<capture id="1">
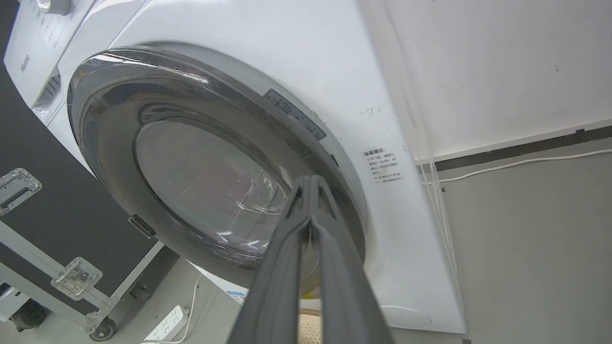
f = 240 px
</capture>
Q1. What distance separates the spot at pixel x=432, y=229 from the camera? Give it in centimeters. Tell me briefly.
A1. Looks like 27.2 centimetres.

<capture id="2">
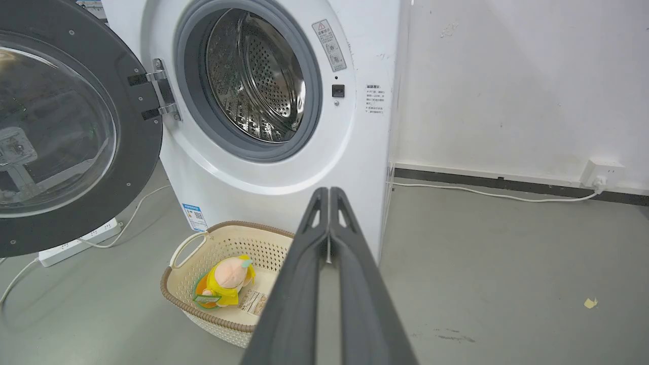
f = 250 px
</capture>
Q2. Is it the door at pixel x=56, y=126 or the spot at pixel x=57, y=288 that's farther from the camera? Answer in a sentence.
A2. That would be the spot at pixel x=57, y=288.

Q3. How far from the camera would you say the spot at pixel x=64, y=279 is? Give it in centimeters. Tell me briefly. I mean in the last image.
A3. Around 71.2 centimetres.

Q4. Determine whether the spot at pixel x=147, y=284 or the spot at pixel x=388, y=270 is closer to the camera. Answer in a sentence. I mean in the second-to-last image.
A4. The spot at pixel x=388, y=270 is closer.

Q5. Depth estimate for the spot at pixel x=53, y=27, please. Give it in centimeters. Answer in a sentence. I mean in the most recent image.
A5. The depth is 38.3 centimetres.

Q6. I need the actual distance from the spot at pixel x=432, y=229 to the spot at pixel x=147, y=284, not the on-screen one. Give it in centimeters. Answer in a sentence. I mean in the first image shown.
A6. My estimate is 148.1 centimetres.

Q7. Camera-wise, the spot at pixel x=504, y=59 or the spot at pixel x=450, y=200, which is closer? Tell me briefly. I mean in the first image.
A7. The spot at pixel x=504, y=59, it seems.

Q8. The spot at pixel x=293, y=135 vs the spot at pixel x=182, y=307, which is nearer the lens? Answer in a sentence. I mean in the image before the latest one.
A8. Pretty sure it's the spot at pixel x=293, y=135.

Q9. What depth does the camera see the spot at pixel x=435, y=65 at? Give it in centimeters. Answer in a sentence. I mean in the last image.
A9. I'd estimate 82.1 centimetres.

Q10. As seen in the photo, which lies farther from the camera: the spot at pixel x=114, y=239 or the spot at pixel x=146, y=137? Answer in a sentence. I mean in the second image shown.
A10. The spot at pixel x=114, y=239 is deeper.

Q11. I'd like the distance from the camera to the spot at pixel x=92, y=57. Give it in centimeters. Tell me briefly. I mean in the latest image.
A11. 43.6 centimetres from the camera.

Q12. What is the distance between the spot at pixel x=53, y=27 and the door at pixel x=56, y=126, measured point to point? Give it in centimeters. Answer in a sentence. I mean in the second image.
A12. I'd say 16.8 centimetres.

